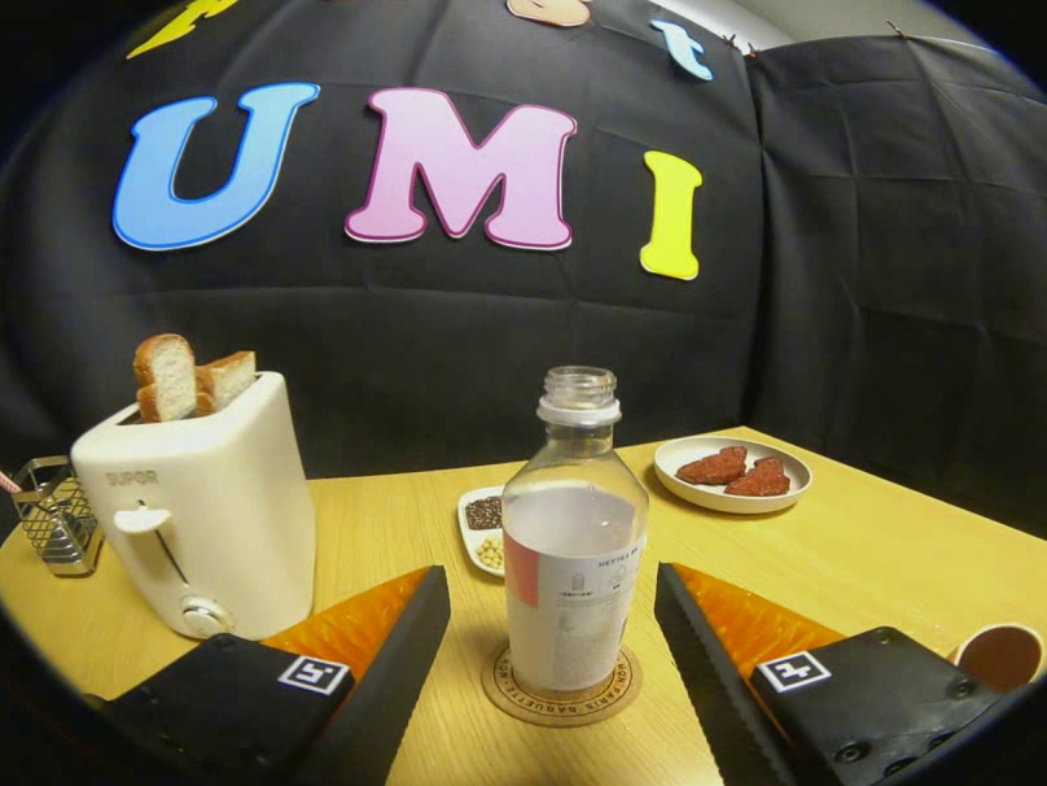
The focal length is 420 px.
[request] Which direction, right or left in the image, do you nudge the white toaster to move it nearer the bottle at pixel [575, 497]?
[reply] Right.
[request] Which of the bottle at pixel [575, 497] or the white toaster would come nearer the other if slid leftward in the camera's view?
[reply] The bottle.
